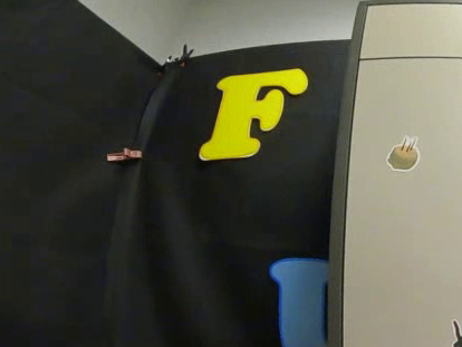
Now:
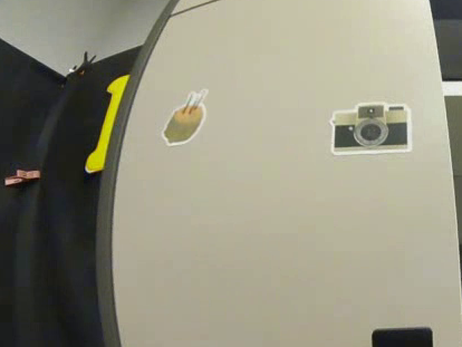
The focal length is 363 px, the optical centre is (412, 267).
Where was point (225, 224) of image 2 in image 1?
[438, 225]
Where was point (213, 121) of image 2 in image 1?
[425, 160]
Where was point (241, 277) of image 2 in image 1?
[447, 255]
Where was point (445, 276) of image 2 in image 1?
out of view
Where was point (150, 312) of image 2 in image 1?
[375, 273]
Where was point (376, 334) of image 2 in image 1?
out of view
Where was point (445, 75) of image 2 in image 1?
out of view
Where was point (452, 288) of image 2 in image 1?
out of view
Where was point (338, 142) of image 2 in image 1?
out of view
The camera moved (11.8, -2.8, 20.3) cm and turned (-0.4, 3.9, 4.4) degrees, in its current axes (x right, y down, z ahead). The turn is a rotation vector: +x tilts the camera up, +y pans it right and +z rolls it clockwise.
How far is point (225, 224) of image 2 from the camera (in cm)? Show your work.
Same point in image 1: (438, 225)
Lens distortion: too large to triangulate
Depth ≈ 21.1 cm
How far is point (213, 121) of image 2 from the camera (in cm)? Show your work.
Same point in image 1: (425, 160)
Lens distortion: too large to triangulate
Depth ≈ 21.2 cm
